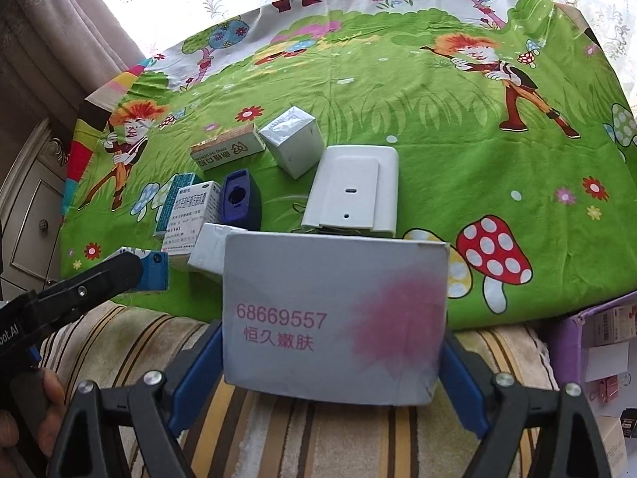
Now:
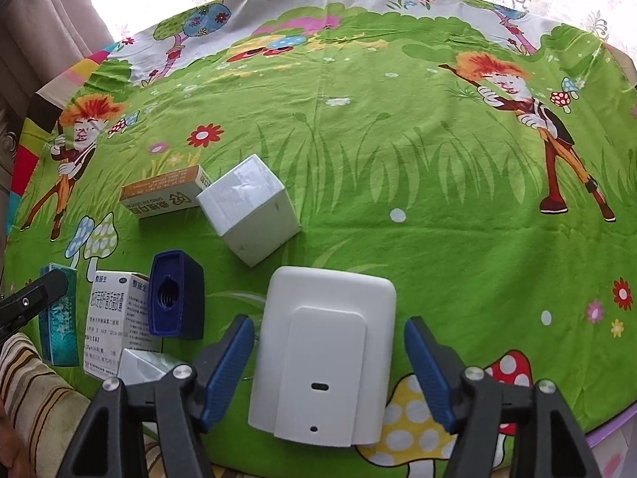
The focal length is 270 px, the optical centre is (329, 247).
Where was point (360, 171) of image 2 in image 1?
[364, 118]
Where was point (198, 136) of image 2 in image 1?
[244, 115]
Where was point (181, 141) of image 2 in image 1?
[230, 120]
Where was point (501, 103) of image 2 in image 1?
[470, 67]
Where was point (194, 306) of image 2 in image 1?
[255, 205]
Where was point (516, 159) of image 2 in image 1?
[481, 101]
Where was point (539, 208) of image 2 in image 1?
[499, 127]
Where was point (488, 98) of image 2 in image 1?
[459, 65]
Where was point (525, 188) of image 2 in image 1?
[487, 117]
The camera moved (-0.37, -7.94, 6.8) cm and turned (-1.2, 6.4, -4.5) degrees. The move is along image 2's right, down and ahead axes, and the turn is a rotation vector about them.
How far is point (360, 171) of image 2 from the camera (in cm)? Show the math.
Match in image 1: (364, 118)
Lens distortion: too large to triangulate
Depth ≈ 18.0 cm
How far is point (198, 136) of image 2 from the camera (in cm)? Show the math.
Match in image 1: (244, 115)
Lens distortion: too large to triangulate
Depth ≈ 21.8 cm
